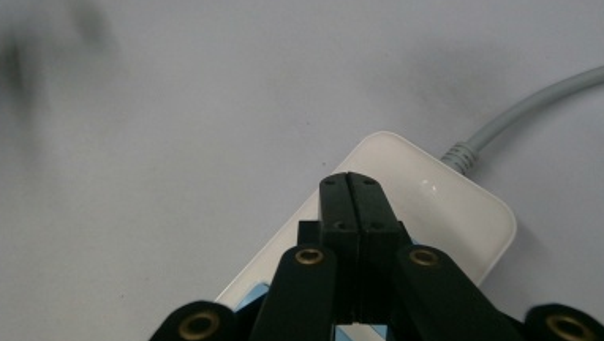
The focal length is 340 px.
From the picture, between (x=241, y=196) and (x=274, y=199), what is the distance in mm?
19

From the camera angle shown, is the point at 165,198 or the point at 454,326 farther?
the point at 165,198

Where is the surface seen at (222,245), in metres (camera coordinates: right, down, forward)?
(-0.041, 0.039, 0.177)

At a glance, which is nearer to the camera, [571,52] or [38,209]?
[571,52]

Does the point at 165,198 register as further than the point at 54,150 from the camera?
No

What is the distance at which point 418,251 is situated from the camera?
7.1cm

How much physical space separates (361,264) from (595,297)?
11.7 cm

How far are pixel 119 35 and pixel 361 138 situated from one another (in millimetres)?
221

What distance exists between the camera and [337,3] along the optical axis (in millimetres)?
230

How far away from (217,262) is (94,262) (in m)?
0.08

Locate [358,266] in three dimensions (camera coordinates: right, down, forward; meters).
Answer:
(0.012, 0.021, 0.075)

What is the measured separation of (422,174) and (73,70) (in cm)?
27.7

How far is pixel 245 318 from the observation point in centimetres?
6.0

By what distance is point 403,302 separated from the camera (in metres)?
0.06

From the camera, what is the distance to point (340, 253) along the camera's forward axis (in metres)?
0.08

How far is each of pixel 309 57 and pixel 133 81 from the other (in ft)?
0.42

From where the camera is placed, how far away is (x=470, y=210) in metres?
0.13

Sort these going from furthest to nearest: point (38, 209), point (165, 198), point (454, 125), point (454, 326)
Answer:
1. point (38, 209)
2. point (165, 198)
3. point (454, 125)
4. point (454, 326)

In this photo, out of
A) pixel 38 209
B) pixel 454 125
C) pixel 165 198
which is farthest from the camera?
pixel 38 209

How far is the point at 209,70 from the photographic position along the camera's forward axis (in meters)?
0.23

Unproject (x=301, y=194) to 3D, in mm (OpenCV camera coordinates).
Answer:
(0, 13, 177)

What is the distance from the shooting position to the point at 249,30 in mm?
241

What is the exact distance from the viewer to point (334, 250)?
0.08 meters
